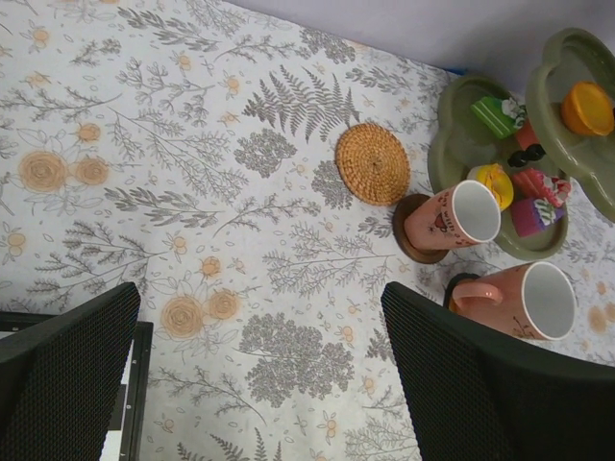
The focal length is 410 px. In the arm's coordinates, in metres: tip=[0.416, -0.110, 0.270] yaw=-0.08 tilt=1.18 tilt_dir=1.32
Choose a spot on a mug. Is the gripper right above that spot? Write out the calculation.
Mug: at (519, 300)
Where the gripper would land: (160, 326)
Gap right in the picture ≈ 0.335 m
Gap up in the picture ≈ 0.027 m
Picture right, in the arm's axes = (cos(yaw), sin(yaw)) = (cos(-0.08), sin(-0.08)) = (0.997, -0.080)
Picture up, in the arm's axes = (-sin(yaw), cos(yaw)) = (0.080, 0.997)
Move = gap right × picture right + gap up × picture up = 0.335 × (0.997, -0.080) + 0.027 × (0.080, 0.997) = (0.336, 0.000) m
Target = tip + move = (0.416, -0.110) + (0.336, 0.000) = (0.752, -0.110) m
Distance to move = √(0.336² + 0.000²) = 0.336 m
Lined up (within 0.02 m)? 0.336 ≥ 0.02, so no
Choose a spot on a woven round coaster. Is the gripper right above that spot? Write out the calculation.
Woven round coaster: at (372, 157)
Where the gripper would land: (160, 326)
Gap right in the picture ≈ 0.240 m
Gap up in the picture ≈ 0.208 m
Picture right, in the arm's axes = (cos(yaw), sin(yaw)) = (cos(-0.08), sin(-0.08)) = (0.997, -0.080)
Picture up, in the arm's axes = (-sin(yaw), cos(yaw)) = (0.080, 0.997)
Move = gap right × picture right + gap up × picture up = 0.240 × (0.997, -0.080) + 0.208 × (0.080, 0.997) = (0.256, 0.188) m
Target = tip + move = (0.416, -0.110) + (0.256, 0.188) = (0.672, 0.078) m
Distance to move = √(0.256² + 0.188²) = 0.318 m
Lined up (within 0.02 m)? 0.318 ≥ 0.02, so no
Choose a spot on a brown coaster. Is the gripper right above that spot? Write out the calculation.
Brown coaster: at (429, 256)
Where the gripper would land: (160, 326)
Gap right in the picture ≈ 0.315 m
Gap up in the picture ≈ 0.089 m
Picture right, in the arm's axes = (cos(yaw), sin(yaw)) = (cos(-0.08), sin(-0.08)) = (0.997, -0.080)
Picture up, in the arm's axes = (-sin(yaw), cos(yaw)) = (0.080, 0.997)
Move = gap right × picture right + gap up × picture up = 0.315 × (0.997, -0.080) + 0.089 × (0.080, 0.997) = (0.321, 0.064) m
Target = tip + move = (0.416, -0.110) + (0.321, 0.064) = (0.737, -0.046) m
Distance to move = √(0.321² + 0.064²) = 0.327 m
Lined up (within 0.02 m)? 0.327 ≥ 0.02, so no
